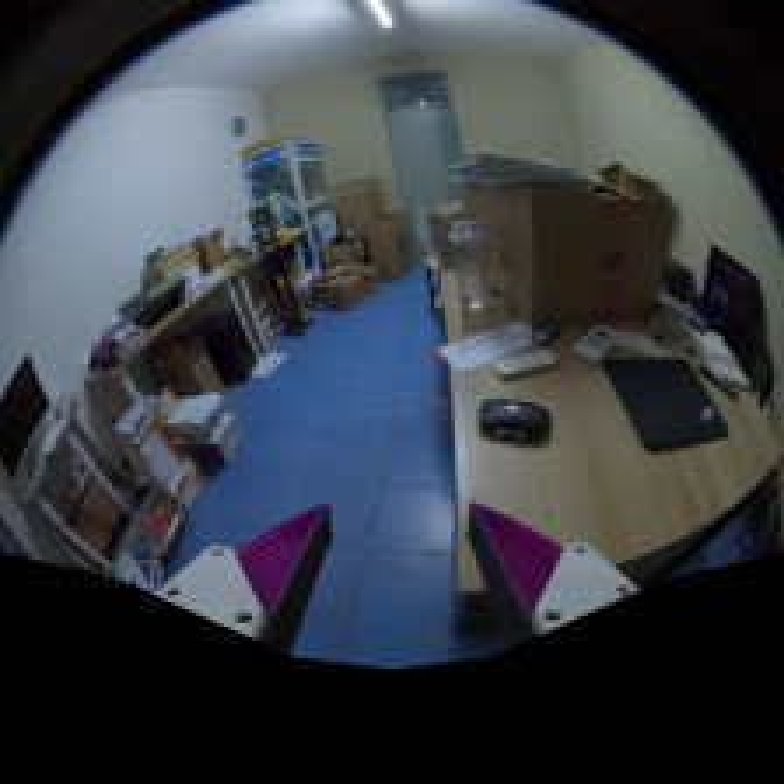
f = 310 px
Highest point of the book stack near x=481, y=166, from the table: 34.9 centimeters
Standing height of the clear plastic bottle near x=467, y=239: 20.0 centimeters
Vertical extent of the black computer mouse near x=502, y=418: 3.2 centimeters
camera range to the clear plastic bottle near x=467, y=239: 56.9 centimeters
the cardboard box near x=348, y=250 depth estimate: 290.6 centimeters
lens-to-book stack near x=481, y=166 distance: 43.5 centimeters
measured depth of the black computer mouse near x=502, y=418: 38.1 centimeters
